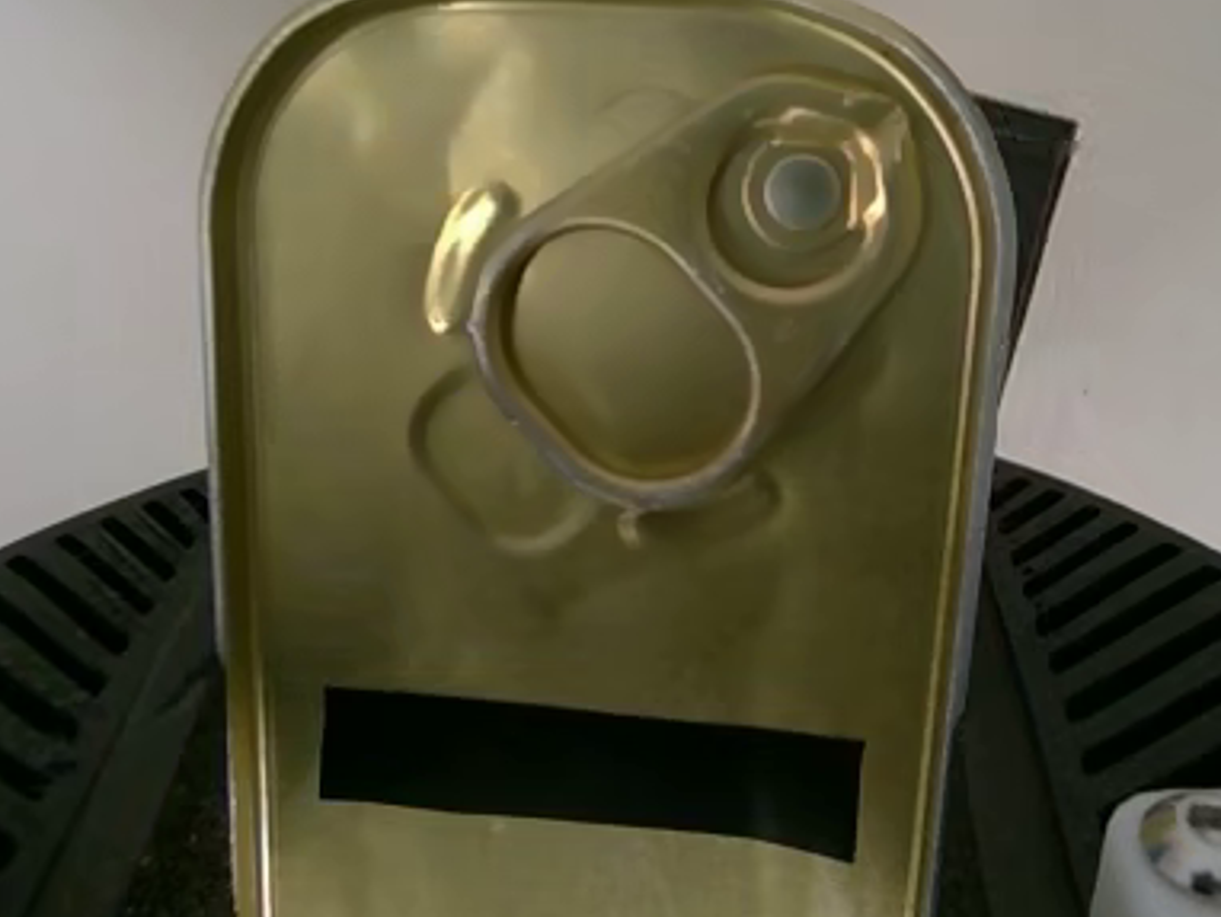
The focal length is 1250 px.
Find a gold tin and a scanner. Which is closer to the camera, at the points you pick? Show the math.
Gold tin: at (599, 624), depth ≈ 9.6 cm
Scanner: at (1040, 206), depth ≈ 21.9 cm
Compare the depths: 9.6 < 21.9
Closer to the camera: gold tin
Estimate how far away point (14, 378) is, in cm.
22.1
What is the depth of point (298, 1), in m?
0.207
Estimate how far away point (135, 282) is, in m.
0.218
